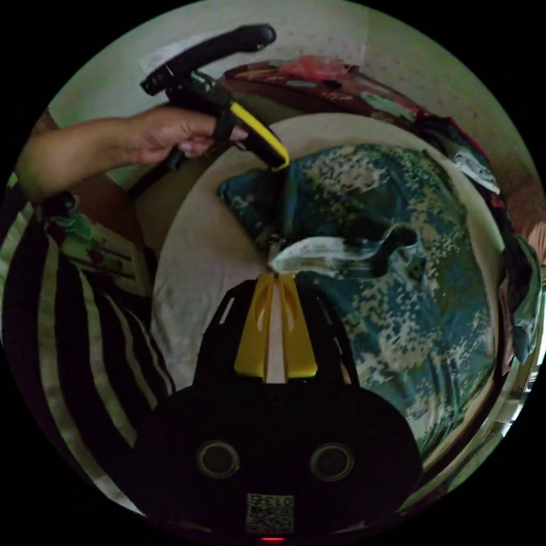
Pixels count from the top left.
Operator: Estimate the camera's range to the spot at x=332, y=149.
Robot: 24.4 cm.
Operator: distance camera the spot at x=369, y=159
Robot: Close to 23.8 cm.
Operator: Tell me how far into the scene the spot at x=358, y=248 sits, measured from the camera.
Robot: Maybe 18.8 cm.
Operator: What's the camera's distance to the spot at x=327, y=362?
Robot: Depth: 6.1 cm.
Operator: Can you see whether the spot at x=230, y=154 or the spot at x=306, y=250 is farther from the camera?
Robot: The spot at x=230, y=154, it's more distant.
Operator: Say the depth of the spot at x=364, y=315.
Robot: Looks like 18.2 cm.
